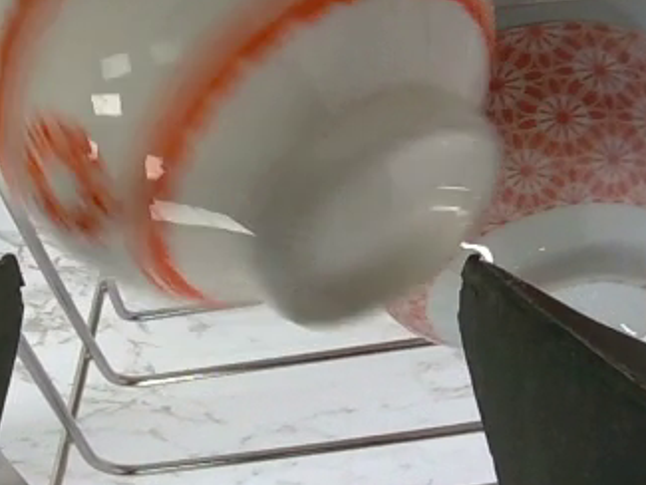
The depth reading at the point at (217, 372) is 37 cm.
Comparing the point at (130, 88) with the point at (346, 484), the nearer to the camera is the point at (130, 88).
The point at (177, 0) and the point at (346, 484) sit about 45 cm from each other.
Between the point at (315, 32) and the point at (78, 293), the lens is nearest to the point at (315, 32).
